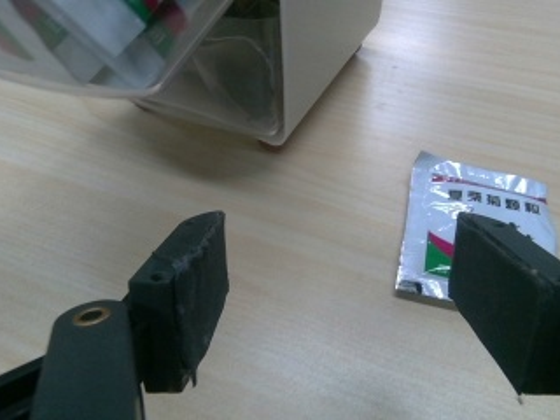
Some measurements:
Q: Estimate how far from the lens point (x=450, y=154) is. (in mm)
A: 212 millimeters.
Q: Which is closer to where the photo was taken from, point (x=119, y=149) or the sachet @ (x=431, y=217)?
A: The sachet @ (x=431, y=217).
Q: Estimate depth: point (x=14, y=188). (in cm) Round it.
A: 21 centimeters.
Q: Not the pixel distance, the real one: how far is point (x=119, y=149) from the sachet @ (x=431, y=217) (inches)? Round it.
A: 7 inches.
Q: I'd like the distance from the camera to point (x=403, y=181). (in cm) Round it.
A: 20 centimeters.
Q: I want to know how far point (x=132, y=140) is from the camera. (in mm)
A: 229 millimeters.
